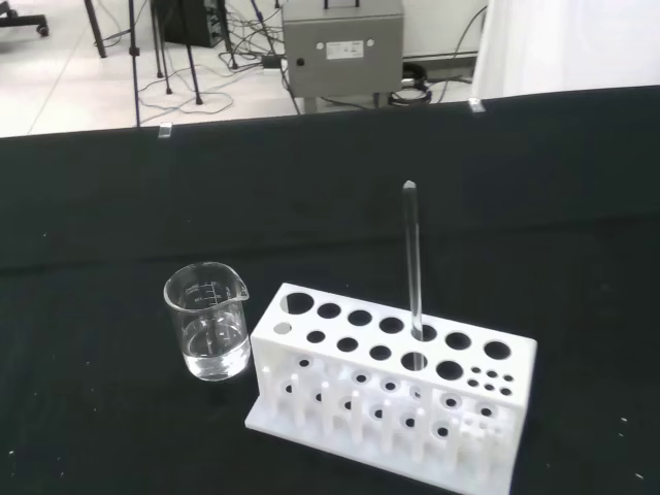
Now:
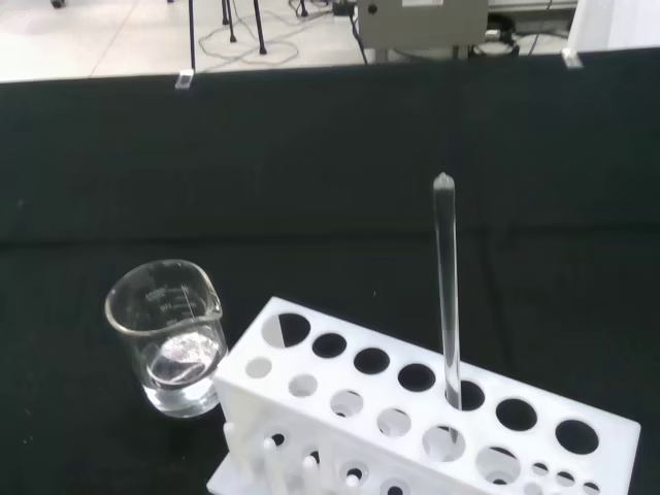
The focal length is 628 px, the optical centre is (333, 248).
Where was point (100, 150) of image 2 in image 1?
[104, 190]
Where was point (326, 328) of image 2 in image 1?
[325, 300]
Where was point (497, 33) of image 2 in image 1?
[412, 81]
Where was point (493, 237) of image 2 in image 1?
[430, 241]
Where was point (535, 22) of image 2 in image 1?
[444, 70]
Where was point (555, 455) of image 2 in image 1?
[484, 362]
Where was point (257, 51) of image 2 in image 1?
[193, 101]
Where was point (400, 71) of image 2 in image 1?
[344, 119]
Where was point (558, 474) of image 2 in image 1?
[487, 372]
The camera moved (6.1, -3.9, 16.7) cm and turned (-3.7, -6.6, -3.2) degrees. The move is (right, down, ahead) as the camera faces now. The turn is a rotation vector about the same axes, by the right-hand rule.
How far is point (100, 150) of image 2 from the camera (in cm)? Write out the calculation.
Same point in image 1: (104, 190)
Lens distortion: small
With the camera's turn undone = (104, 190) rotated by (3.7, 6.6, 3.2) degrees = (186, 141)
Parallax in x = 186 − 100 = 86 px
Pixels from centre = 186 − 333 = -147 px
Depth = (focal length × move right − pixels from centre × move ahead) ÷ parallax = (628 × 6.1 − (-147) × 16.7) ÷ 86 = (3830.8 − (-2454.9)) ÷ 86 = 6285.7 ÷ 86 = 73.1 cm
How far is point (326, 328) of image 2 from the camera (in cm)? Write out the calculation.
Same point in image 1: (325, 300)
Lens distortion: small
With the camera's turn undone = (325, 300) rotated by (3.7, 6.6, 3.2) degrees = (396, 261)
Parallax in x = 396 − 326 = 70 px
Pixels from centre = 396 − 333 = 63 px
Depth = (focal length × move right − pixels from centre × move ahead) ÷ parallax = (628 × 6.1 − 63 × 16.7) ÷ 70 = (3830.8 − 1052.1) ÷ 70 = 2778.7 ÷ 70 = 39.7 cm
